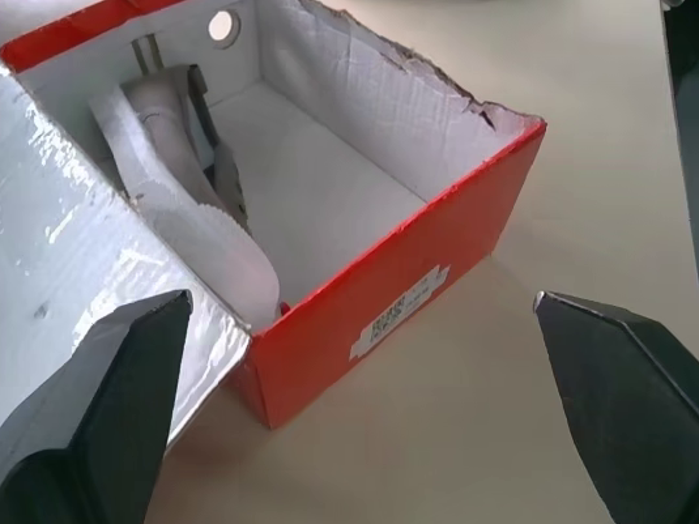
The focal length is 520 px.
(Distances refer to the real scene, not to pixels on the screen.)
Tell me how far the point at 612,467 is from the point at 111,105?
0.26m

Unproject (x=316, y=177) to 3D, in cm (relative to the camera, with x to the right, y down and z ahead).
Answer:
(-1.8, -4.7, 28.8)

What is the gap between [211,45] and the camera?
294 mm

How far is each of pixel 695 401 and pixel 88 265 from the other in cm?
17.2

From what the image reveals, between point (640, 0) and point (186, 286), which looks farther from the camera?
point (640, 0)

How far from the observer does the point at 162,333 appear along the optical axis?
0.09 metres

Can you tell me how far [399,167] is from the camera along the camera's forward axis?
0.28m

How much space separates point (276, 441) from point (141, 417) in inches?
5.61

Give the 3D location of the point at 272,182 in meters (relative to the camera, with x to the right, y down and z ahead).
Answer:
(-0.042, -0.044, 0.284)

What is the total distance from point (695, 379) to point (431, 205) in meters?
0.11

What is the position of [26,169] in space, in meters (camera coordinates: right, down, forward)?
(-0.126, -0.036, 0.196)

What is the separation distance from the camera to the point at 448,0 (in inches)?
16.06

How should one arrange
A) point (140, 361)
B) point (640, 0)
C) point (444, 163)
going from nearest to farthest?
point (140, 361), point (444, 163), point (640, 0)

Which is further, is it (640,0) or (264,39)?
(640,0)

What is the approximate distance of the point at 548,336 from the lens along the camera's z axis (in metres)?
0.10

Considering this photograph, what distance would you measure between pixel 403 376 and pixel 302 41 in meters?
0.18

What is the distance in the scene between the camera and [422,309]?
0.810 feet

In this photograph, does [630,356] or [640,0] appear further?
[640,0]

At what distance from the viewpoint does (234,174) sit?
0.919 ft

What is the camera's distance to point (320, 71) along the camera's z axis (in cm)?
28.1

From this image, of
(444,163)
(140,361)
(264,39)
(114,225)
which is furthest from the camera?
(264,39)

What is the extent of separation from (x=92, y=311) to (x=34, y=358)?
33mm

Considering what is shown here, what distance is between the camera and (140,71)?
27.6 centimetres
